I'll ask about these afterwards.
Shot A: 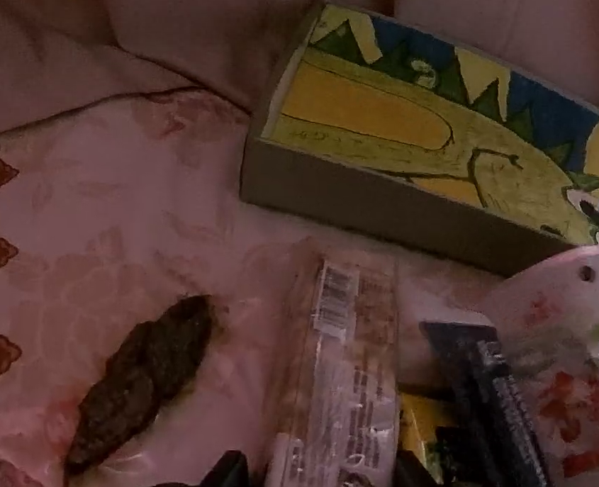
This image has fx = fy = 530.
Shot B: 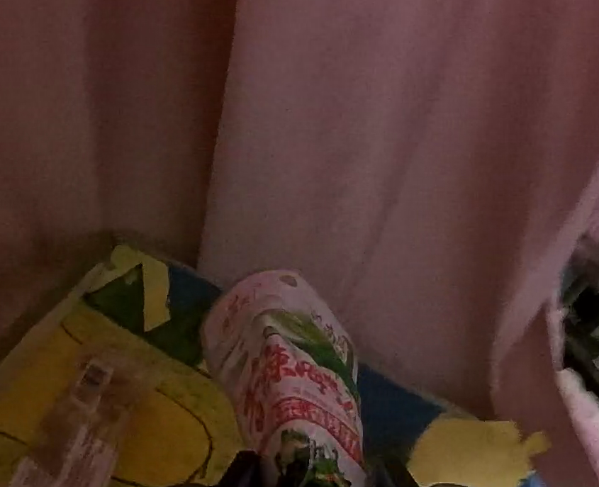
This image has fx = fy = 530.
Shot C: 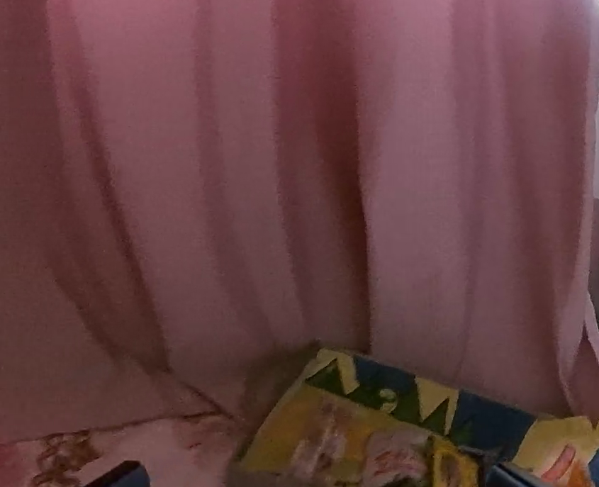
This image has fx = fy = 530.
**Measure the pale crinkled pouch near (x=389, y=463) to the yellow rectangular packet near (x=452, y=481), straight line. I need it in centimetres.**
5.9

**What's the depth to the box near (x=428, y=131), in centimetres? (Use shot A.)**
34.8

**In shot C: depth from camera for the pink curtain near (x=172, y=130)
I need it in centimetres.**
43.5

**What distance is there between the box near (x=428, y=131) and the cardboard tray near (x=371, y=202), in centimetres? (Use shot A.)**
13.4

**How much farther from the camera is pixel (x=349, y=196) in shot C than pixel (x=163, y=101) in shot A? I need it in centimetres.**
25.1

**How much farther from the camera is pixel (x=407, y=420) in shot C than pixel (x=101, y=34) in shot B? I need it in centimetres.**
26.5

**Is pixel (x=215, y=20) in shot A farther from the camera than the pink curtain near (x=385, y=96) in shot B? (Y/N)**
Y.

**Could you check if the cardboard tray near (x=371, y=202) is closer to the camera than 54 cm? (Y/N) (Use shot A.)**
Y.

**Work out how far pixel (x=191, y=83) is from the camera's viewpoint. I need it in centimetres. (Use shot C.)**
43.5

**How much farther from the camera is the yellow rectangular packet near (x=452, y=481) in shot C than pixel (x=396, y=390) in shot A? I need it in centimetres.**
23.4

